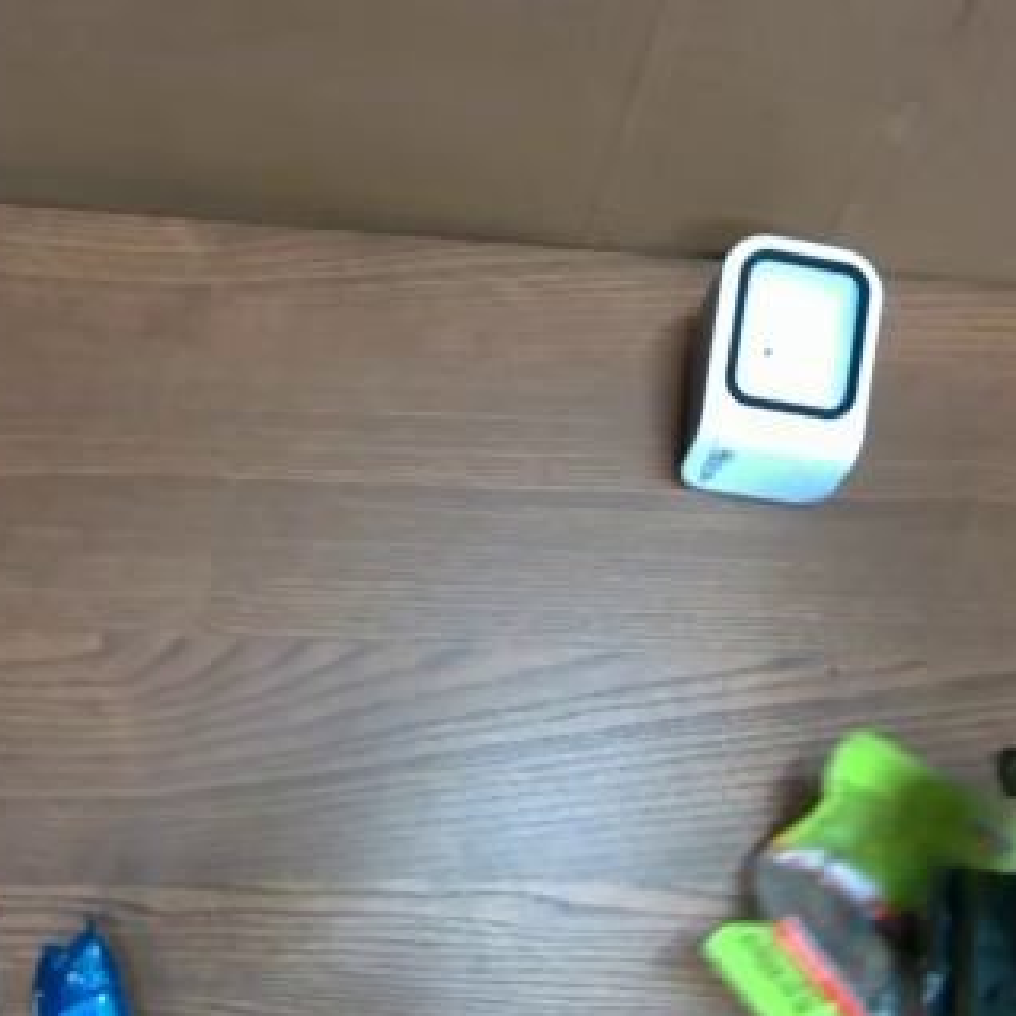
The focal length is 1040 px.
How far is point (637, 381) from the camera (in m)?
0.616
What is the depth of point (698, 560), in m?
0.585
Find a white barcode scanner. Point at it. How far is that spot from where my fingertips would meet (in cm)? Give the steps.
Where the fingertips would meet: at (515, 945), depth ≈ 9.5 cm
White barcode scanner: at (797, 298), depth ≈ 55.1 cm
Ahead = object depth - fingertip depth = 55.1 - 9.5 = 45.6 cm
Right of the fingertips ≈ 14.5 cm
Down from the fingertips ≈ -18.2 cm
Distance = sqrt(ahead^2 + right^2 + down^2) = sqrt(45.6^2 + 14.5^2 + (-18.2)^2) = 51.2 cm
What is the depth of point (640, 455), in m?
0.601
